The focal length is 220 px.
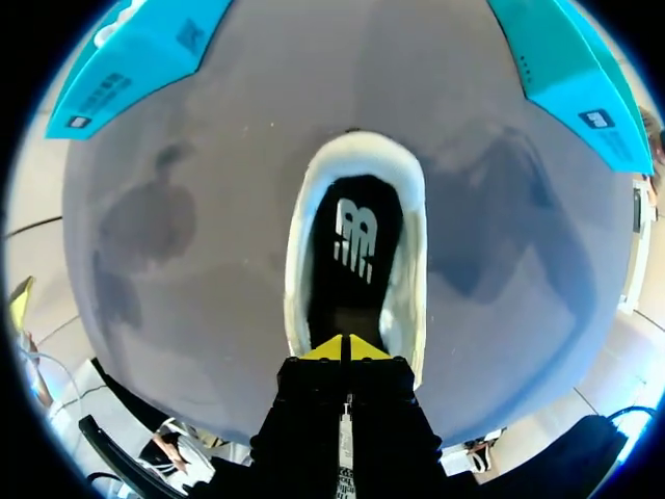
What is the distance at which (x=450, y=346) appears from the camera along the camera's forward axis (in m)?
0.224

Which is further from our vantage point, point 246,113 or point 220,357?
point 220,357

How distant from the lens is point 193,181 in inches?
6.93

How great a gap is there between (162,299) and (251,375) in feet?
0.512

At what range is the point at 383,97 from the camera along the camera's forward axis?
6.38 inches

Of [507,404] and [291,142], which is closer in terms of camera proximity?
[291,142]

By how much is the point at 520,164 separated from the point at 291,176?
0.247 m

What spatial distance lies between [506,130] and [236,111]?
287mm

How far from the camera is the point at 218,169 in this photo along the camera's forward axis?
17.5cm

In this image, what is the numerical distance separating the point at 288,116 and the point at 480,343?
33.3 cm

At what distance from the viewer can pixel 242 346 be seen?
0.725 feet

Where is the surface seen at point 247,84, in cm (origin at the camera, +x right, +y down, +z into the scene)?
(-10.0, -17.3, 15.4)

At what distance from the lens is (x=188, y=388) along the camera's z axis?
9.79 inches

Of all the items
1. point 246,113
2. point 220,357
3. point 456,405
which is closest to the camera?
point 246,113

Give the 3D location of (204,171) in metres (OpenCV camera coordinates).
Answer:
(-0.144, -0.085, 0.174)

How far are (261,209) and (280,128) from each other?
0.077 metres

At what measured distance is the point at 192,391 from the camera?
250 millimetres

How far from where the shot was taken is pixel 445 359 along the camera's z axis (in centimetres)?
22.9

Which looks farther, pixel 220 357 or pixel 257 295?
pixel 220 357

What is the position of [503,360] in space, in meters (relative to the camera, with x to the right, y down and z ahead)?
(0.233, 0.156, 0.237)

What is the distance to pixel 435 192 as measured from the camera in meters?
0.184

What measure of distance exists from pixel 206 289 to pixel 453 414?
0.408 metres

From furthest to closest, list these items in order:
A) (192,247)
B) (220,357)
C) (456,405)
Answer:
1. (456,405)
2. (220,357)
3. (192,247)
